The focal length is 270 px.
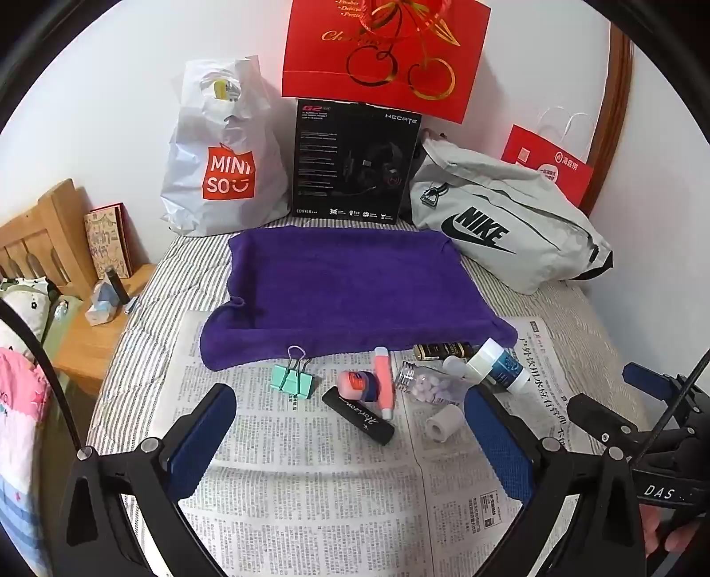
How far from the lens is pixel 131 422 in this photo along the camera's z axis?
0.205m

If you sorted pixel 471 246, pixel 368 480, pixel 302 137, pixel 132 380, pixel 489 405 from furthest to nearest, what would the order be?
pixel 471 246, pixel 302 137, pixel 132 380, pixel 368 480, pixel 489 405

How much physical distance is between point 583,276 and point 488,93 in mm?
472

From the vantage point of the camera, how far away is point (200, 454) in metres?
0.071

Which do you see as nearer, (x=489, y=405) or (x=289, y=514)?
(x=489, y=405)

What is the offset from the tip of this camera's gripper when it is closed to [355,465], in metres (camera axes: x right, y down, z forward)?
(0.004, 0.111, 0.092)

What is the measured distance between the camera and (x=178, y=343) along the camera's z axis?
0.285 metres

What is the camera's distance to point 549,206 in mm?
350

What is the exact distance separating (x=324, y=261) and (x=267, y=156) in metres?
0.192

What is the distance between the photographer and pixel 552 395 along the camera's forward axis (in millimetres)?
292

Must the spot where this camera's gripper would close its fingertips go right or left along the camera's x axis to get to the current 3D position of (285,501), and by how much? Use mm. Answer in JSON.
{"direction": "left", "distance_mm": 57}

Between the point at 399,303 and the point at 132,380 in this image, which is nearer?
the point at 132,380

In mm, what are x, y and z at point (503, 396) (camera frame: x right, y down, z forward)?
(191, 110, 291)

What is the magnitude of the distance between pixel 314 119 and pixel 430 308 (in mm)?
355

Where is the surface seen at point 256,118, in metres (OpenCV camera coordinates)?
(-0.135, -0.270, 0.302)

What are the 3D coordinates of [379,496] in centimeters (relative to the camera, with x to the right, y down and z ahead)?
(2.5, 16.6, 19.8)

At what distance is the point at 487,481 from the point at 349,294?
292 mm

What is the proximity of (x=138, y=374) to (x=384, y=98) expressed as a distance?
0.530 meters

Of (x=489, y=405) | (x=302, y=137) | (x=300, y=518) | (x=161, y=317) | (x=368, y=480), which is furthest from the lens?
(x=302, y=137)

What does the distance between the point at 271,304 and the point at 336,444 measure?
19.5 centimetres

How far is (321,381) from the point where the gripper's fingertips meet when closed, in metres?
0.166

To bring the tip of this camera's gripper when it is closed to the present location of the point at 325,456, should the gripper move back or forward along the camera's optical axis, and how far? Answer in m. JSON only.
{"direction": "forward", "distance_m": 0.097}

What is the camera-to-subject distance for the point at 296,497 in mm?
190

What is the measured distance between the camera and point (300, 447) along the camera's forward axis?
230mm

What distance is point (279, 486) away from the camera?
0.195 meters

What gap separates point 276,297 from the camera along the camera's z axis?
355mm

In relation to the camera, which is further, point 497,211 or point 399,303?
point 497,211
